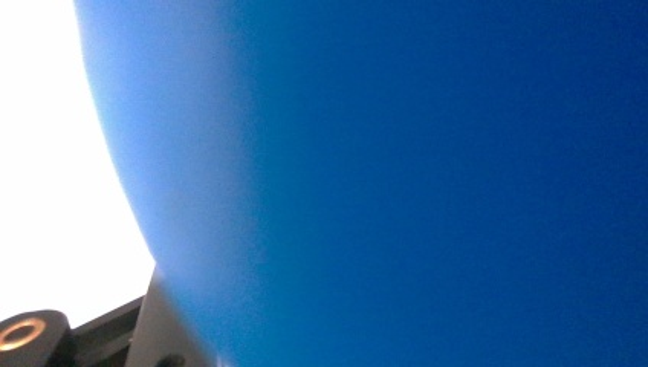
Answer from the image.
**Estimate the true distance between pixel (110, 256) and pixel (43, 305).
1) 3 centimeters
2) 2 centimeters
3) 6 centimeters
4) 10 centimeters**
1

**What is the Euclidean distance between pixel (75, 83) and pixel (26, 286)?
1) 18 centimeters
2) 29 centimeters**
1

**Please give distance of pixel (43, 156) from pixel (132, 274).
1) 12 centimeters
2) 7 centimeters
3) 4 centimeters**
1

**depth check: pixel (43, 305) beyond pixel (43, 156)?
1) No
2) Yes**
1

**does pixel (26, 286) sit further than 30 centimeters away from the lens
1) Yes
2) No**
2

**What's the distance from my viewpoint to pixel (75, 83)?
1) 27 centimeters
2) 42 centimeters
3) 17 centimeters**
1

